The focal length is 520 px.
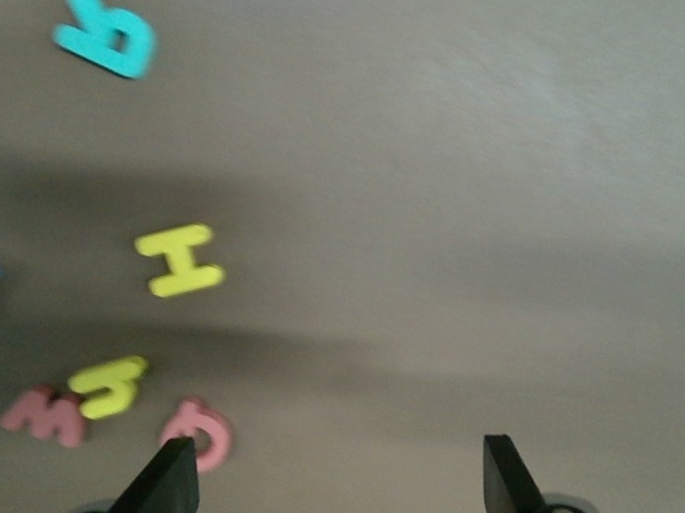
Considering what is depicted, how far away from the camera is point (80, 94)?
236mm

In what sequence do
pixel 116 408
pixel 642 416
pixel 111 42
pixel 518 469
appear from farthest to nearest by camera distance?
pixel 642 416
pixel 116 408
pixel 111 42
pixel 518 469

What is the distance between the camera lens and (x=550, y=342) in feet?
0.884

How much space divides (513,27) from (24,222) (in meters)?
0.242

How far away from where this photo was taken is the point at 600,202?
0.255 meters

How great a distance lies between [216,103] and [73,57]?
63 mm

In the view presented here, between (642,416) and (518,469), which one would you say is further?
(642,416)

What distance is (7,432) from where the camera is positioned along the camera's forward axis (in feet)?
0.881

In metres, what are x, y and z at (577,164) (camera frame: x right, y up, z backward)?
(0.116, 0.045, -0.250)

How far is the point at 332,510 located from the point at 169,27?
10.07 inches

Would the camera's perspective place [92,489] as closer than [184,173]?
No

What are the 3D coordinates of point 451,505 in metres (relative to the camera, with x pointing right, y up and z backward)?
(0.061, -0.140, -0.288)

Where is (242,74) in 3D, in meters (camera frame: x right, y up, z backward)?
(-0.045, 0.082, -0.237)

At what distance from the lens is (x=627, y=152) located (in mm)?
250

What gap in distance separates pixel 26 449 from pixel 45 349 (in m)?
0.055

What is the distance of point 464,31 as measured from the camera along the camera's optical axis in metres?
0.236

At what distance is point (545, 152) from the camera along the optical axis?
0.815 ft

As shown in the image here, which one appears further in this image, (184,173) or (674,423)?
(674,423)

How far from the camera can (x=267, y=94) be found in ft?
0.784

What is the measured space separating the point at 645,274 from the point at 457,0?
16.8 cm

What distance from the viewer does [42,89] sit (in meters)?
0.235

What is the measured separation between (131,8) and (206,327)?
0.148 meters

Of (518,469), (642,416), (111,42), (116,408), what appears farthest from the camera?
(642,416)
